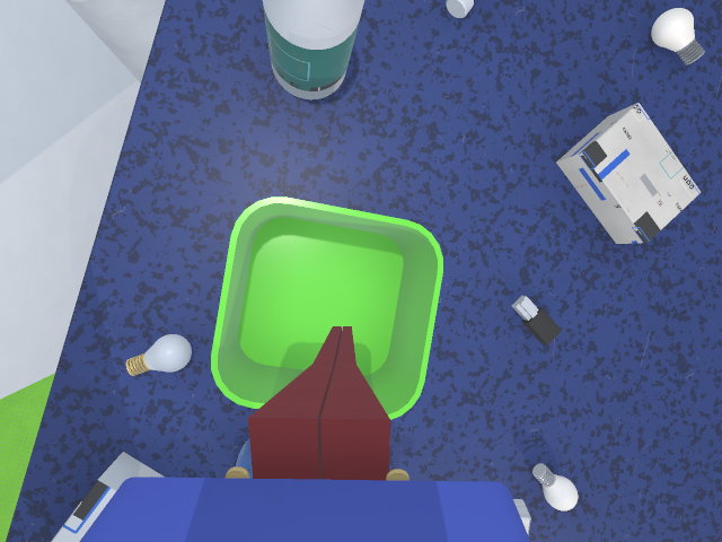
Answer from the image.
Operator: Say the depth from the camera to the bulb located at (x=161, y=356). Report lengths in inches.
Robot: 10.3 inches
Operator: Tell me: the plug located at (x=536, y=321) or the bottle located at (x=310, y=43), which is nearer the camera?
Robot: The bottle
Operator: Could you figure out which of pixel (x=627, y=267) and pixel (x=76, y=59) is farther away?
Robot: Pixel (x=76, y=59)
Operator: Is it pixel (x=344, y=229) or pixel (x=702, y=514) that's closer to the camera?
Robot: Pixel (x=344, y=229)
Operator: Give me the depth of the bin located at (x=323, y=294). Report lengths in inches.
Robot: 11.6 inches
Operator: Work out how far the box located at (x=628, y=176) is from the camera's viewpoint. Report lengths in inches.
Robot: 11.7 inches
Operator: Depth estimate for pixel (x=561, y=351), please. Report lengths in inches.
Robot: 12.9 inches
